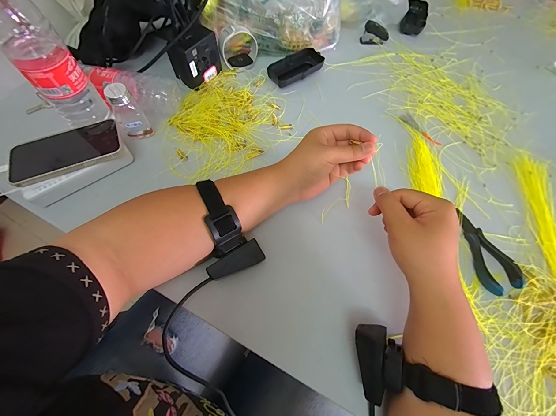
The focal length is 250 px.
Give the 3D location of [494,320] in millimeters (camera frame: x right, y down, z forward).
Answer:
(272, 142, 315)

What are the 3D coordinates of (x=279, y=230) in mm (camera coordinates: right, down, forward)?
(2, 32, 356)

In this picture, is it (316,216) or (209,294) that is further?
(316,216)

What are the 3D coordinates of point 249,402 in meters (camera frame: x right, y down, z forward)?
(-0.047, 0.320, 0.412)

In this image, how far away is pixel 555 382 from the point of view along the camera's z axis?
0.948 feet

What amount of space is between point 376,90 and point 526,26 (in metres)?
0.447

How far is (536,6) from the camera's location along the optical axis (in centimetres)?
62.3

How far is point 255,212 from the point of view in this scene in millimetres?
313

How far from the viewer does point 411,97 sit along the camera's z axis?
0.479 meters

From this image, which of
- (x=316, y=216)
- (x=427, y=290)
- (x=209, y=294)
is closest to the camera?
(x=427, y=290)

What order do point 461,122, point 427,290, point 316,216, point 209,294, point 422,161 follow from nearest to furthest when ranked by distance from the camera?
point 427,290 → point 209,294 → point 316,216 → point 422,161 → point 461,122

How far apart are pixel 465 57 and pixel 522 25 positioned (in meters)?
0.209

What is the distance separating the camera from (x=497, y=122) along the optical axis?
45.8 cm

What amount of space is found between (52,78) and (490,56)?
2.595 feet

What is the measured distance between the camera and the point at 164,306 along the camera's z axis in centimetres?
46.6

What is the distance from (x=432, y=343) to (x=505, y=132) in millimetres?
431

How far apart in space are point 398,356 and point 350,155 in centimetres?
22.2

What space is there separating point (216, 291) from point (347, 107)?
0.390 meters

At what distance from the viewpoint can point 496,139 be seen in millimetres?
441

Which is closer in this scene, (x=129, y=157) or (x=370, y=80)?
(x=129, y=157)

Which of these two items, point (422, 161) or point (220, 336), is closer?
point (422, 161)

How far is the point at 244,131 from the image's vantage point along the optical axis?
1.398 ft

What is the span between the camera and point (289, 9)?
0.440 meters
